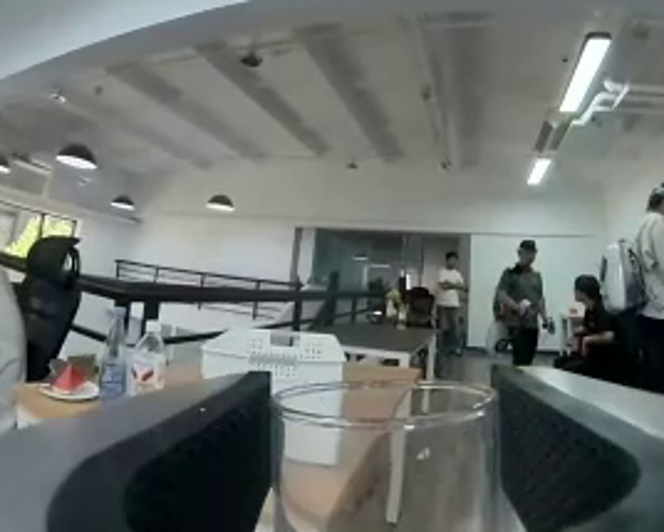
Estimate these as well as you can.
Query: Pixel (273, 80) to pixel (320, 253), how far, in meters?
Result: 3.205 meters.
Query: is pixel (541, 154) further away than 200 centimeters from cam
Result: Yes.
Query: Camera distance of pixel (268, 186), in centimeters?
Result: 708.7 centimeters.
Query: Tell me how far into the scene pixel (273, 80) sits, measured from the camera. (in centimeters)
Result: 476.7 centimeters.
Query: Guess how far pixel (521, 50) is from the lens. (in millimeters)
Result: 3006 millimeters.
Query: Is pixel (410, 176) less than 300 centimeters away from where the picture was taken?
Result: No.
